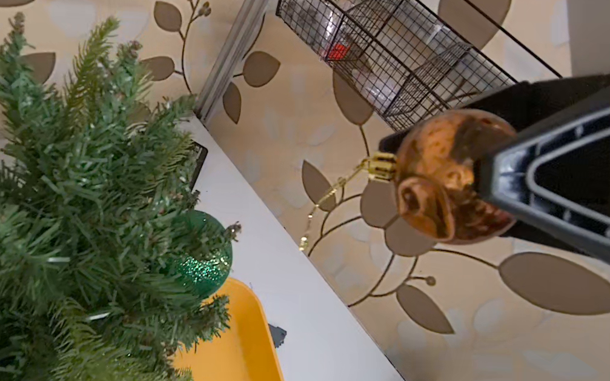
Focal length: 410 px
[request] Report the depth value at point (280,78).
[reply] ~855 mm
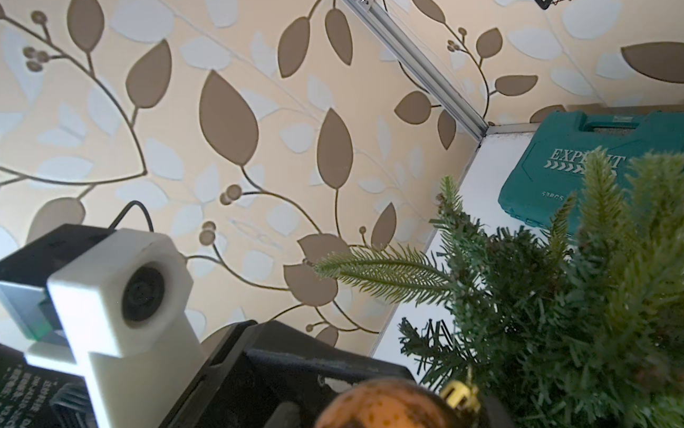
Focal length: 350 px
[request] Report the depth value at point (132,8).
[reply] ~592 mm
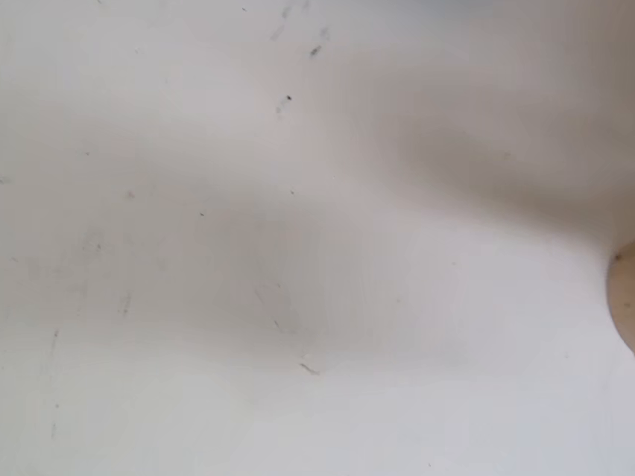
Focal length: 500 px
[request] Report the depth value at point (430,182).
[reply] ~284 mm
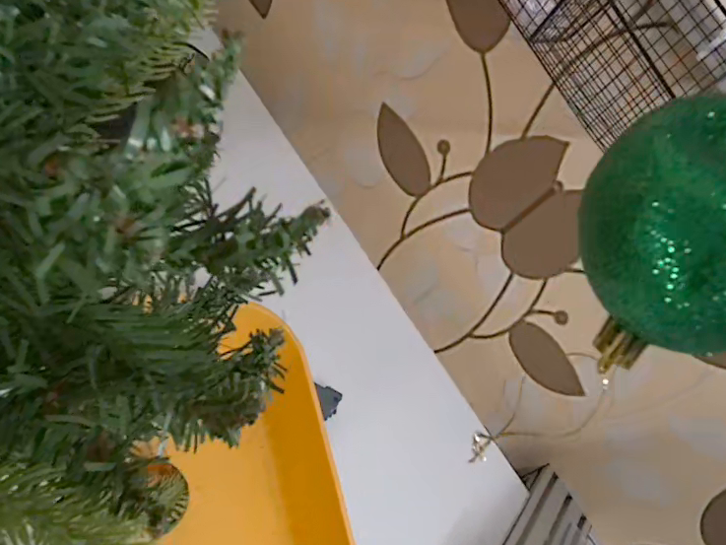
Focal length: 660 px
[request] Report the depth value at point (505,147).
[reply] ~732 mm
